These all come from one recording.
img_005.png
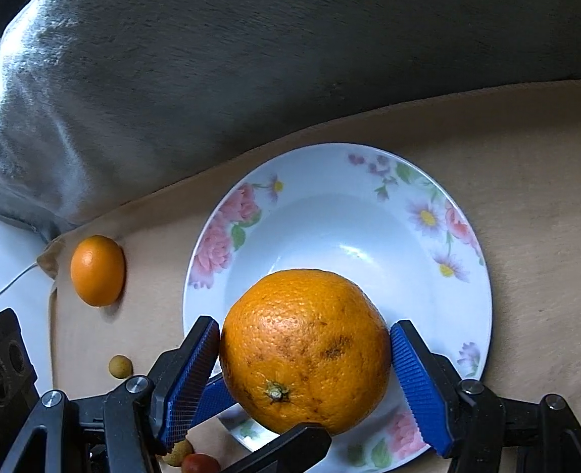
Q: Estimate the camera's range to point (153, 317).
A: 26.1cm.
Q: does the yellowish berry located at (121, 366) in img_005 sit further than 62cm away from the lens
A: Nope.
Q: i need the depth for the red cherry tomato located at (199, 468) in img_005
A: 18.0cm.
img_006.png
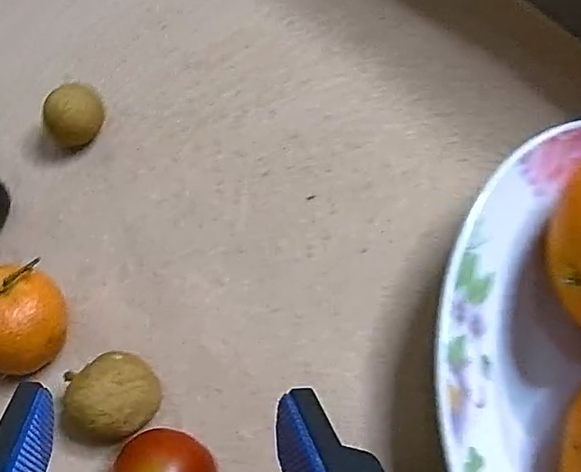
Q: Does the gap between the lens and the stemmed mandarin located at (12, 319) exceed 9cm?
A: Yep.
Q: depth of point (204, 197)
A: 20.0cm.
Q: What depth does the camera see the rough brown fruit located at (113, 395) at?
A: 15.3cm.
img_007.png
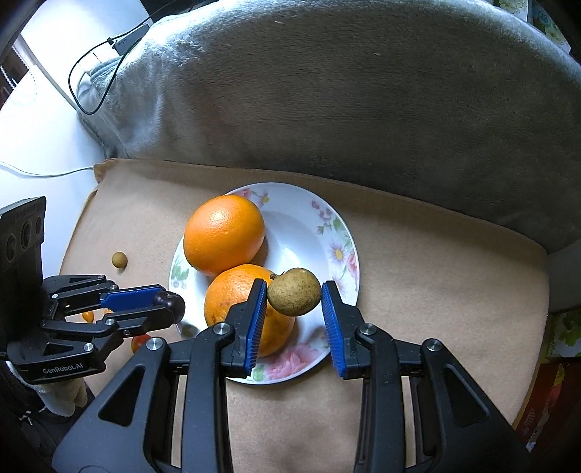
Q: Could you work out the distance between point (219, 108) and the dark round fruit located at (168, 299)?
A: 15.4cm.
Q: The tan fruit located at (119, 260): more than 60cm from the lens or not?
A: Nope.
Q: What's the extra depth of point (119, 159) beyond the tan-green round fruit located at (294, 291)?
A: 24.8cm.
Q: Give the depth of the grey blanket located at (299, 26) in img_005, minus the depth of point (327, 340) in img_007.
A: -3.6cm.
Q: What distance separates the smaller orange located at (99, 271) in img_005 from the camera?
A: 27.3cm.
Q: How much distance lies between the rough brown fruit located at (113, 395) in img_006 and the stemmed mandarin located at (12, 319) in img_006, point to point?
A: 3.9cm.
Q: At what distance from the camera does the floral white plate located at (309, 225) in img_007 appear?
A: 19.6cm.
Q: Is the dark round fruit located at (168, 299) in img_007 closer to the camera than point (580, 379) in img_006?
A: Yep.
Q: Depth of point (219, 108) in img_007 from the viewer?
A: 15.8cm.
